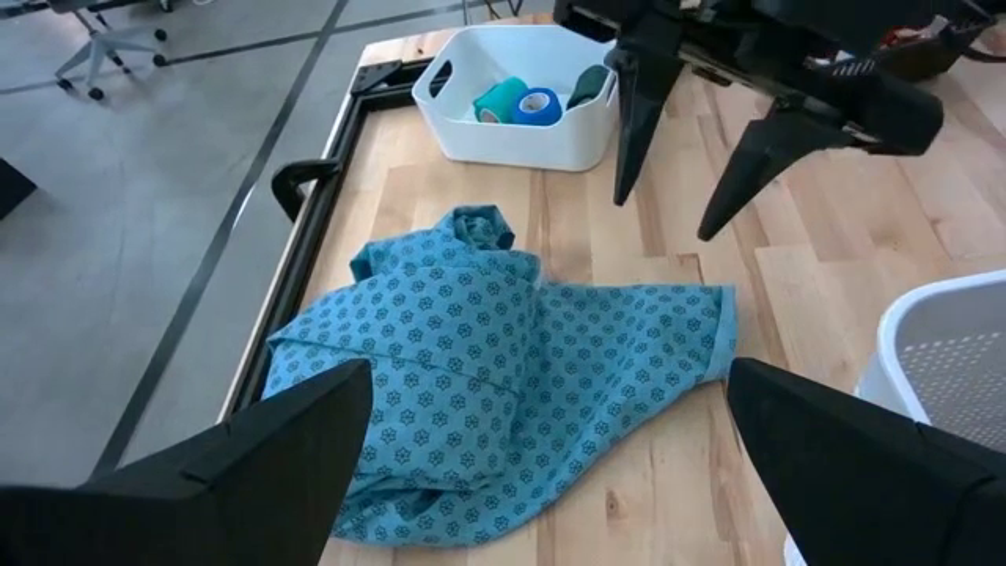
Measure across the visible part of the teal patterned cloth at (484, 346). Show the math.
Actual size ≈ 19.6 cm
Opposite edges: (403, 236), (580, 475)
Size in the image = √((580 − 403)² + (475 − 236)²) = 297 px
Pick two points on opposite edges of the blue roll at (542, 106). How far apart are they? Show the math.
Actual size ≈ 4.5 cm
Opposite edges: (514, 106), (560, 106)
Size in the image = 560 − 514 = 46 px
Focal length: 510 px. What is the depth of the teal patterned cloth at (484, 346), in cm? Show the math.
Distance = focal length × actual size / size in the image = 510 × 19.6 / 297 = 33.7 cm
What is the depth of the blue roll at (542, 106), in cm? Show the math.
Distance = focal length × actual size / size in the image = 510 × 4.5 / 46 = 49.9 cm
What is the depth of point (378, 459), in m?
0.304
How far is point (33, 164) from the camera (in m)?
2.515
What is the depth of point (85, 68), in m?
3.039
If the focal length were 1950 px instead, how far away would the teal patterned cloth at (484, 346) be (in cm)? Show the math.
Distance = focal length × actual size / size in the image = 1950 × 19.6 / 297 = 128.7 cm
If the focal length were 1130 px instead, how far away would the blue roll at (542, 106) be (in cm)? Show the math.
Distance = focal length × actual size / size in the image = 1130 × 4.5 / 46 = 110.5 cm
